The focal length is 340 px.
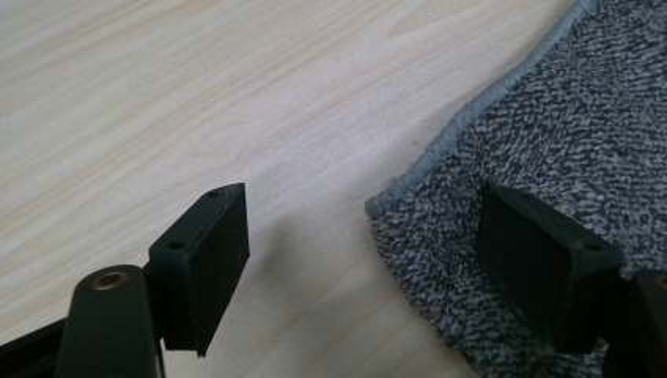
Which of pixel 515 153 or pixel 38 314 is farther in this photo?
pixel 38 314

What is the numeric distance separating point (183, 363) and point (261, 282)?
3.1 cm

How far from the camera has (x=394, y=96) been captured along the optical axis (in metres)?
0.120

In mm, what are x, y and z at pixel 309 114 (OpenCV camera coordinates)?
(-8, -27, 122)

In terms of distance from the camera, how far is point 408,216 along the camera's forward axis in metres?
0.090

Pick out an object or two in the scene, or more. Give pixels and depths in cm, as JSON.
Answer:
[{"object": "towel", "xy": [567, 148], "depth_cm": 9.2}]

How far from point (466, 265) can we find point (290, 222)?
55 mm

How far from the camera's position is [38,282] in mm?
118

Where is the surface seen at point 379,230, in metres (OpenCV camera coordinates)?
(0.013, 0.012, 0.094)

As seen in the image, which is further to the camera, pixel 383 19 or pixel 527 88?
pixel 383 19

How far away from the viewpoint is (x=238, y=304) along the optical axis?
0.357ft

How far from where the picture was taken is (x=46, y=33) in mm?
146

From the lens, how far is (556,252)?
6.7cm

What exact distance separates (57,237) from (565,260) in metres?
0.155

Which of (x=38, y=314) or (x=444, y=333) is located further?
(x=38, y=314)

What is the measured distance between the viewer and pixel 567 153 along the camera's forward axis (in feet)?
0.302

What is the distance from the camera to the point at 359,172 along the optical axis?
0.115 meters

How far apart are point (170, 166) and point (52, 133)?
5.4cm
